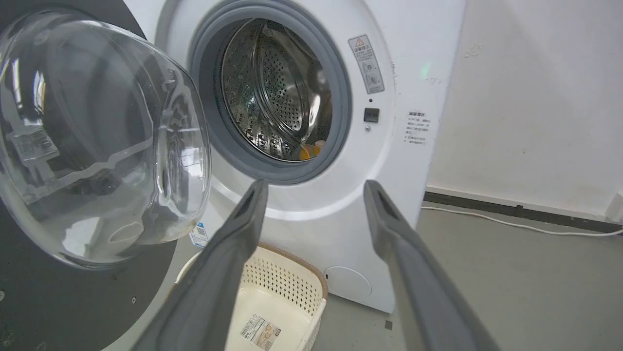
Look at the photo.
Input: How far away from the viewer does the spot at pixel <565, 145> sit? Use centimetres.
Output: 69.9 cm.
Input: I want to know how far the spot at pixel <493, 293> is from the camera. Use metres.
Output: About 0.610 m from the camera.
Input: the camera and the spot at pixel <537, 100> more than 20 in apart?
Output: yes
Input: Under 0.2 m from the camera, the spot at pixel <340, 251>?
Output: no
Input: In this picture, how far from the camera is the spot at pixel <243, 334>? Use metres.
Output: Roughly 0.541 m from the viewpoint.
